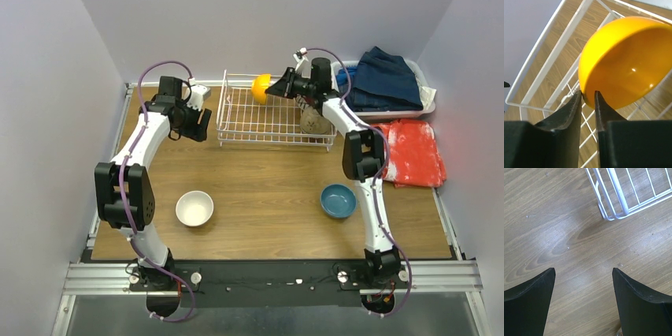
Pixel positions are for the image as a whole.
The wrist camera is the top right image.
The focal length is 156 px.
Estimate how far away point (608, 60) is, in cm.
19.3
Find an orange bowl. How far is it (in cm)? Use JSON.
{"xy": [629, 61], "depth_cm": 19.8}
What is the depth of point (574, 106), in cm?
10.4
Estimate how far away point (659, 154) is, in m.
0.029
